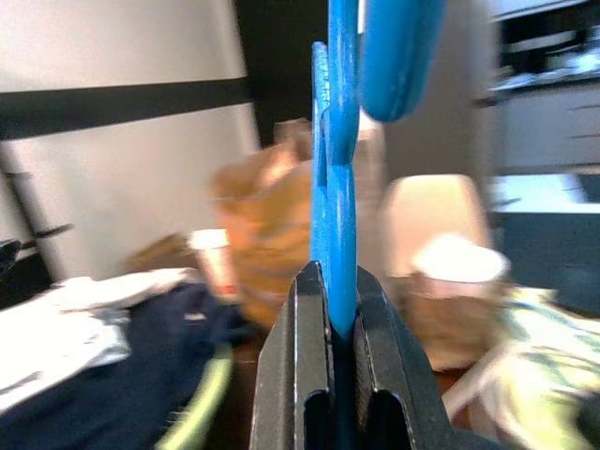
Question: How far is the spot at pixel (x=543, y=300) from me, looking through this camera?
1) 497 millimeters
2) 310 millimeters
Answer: 1)

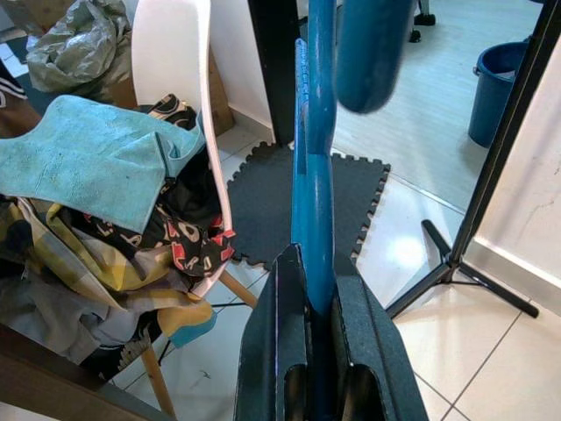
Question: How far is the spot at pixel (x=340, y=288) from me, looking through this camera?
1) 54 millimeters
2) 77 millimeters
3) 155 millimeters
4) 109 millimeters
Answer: 2)

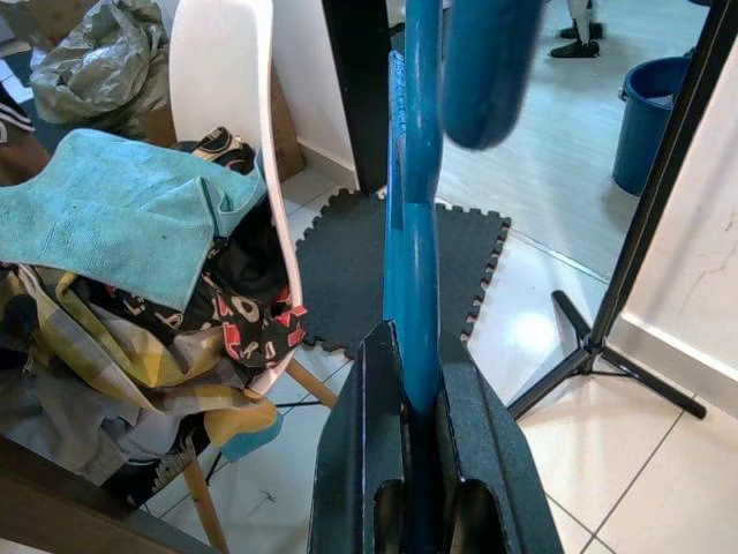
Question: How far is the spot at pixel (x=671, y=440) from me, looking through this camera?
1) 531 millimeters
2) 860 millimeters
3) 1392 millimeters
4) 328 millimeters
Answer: 2)

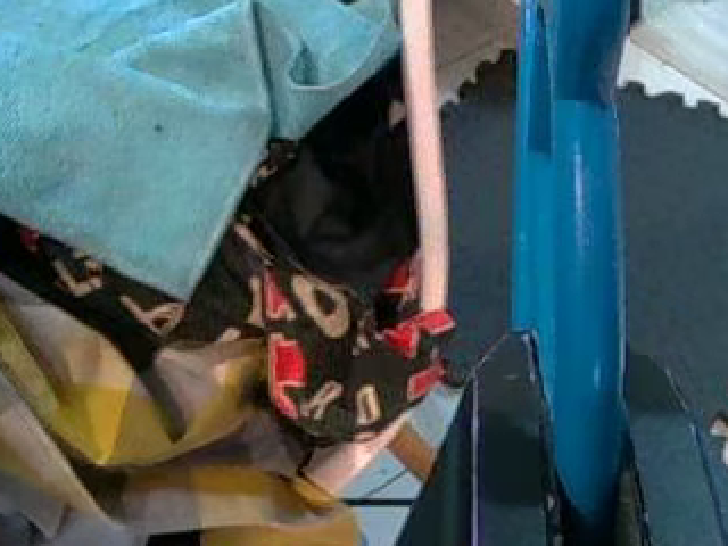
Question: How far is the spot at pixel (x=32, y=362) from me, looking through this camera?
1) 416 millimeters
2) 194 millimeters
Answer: 1)

